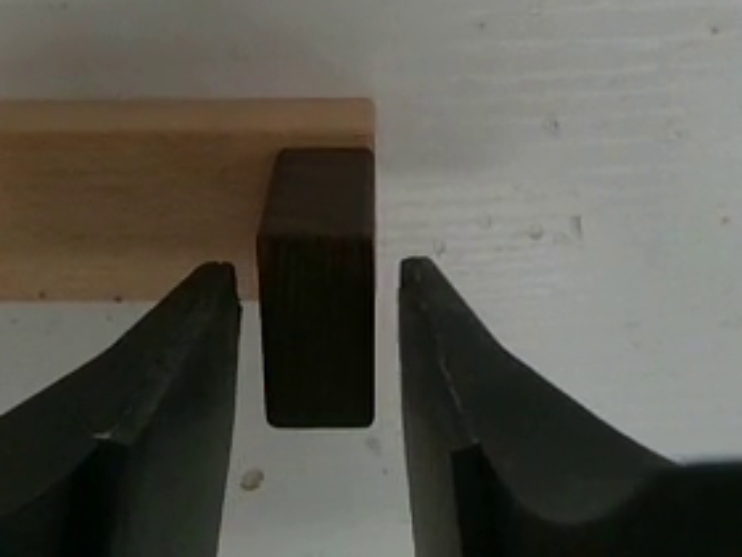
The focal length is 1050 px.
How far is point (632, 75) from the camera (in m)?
0.17
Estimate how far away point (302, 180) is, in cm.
14.9
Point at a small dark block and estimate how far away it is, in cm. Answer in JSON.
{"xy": [315, 252], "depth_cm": 13.4}
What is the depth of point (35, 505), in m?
0.06
